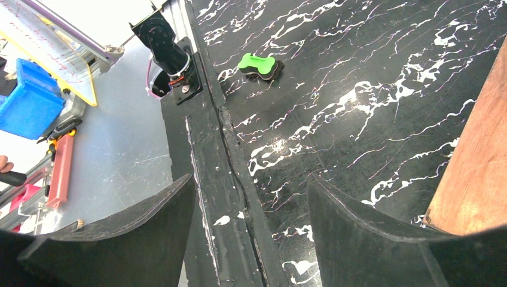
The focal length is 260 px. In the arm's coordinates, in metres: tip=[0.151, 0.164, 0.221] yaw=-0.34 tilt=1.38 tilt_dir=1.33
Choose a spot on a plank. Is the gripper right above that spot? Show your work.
Plank: pixel (467, 209)
Where the gripper would land: (328, 230)
Error right in the image: about 0.141 m
Error up in the image: about 0.004 m
Image right, in the arm's axes = (cos(yaw), sin(yaw)) = (cos(-0.34), sin(-0.34)) = (0.943, -0.333)
Image up, in the arm's axes = (-sin(yaw), cos(yaw)) = (0.333, 0.943)
Move = error right * image right + error up * image up = 0.141 * (0.943, -0.333) + 0.004 * (0.333, 0.943) = (0.134, -0.043) m
Goal = tip + move = (0.151, 0.164) + (0.134, -0.043) = (0.285, 0.121) m
Distance to move = sqrt(0.134^2 + (-0.043)^2) = 0.141 m
Lined up (within 0.02 m)? 0.141 >= 0.02, so no
